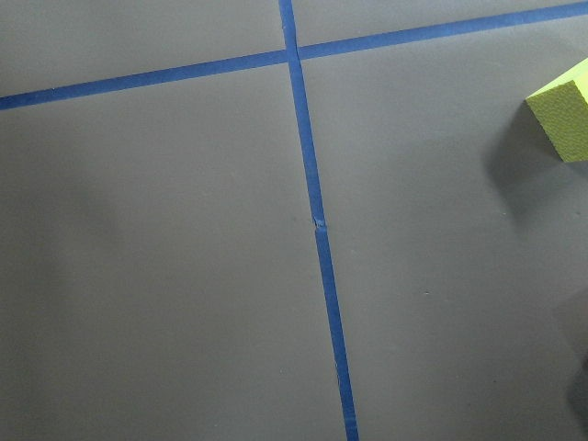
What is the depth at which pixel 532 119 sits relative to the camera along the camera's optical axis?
33.4 centimetres

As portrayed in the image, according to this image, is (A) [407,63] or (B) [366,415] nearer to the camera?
(A) [407,63]

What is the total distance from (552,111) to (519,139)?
3.1 cm

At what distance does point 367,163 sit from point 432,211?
0.065 metres

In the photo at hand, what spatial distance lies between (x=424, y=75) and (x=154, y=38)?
21.0 cm

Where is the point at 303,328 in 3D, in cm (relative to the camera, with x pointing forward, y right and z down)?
(34.7, 0.7, 8.6)

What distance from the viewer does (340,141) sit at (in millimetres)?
336

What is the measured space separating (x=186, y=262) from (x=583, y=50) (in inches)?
13.89

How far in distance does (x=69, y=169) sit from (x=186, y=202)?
0.315 feet

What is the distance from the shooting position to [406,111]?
334 mm

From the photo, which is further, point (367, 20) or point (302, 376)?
point (302, 376)

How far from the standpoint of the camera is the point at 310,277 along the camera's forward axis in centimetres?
34.4

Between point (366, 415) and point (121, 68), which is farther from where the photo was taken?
point (366, 415)

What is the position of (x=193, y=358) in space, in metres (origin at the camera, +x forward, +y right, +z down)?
(0.349, -0.082, 0.111)

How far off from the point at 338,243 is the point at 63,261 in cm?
22.1

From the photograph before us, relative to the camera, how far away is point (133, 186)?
0.338 meters

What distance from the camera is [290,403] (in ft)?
1.155

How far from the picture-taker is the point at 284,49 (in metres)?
0.330

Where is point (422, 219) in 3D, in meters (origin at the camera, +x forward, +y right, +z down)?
(0.341, 0.102, -0.003)

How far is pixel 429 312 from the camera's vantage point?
0.347m

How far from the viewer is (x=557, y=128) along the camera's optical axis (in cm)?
31.7
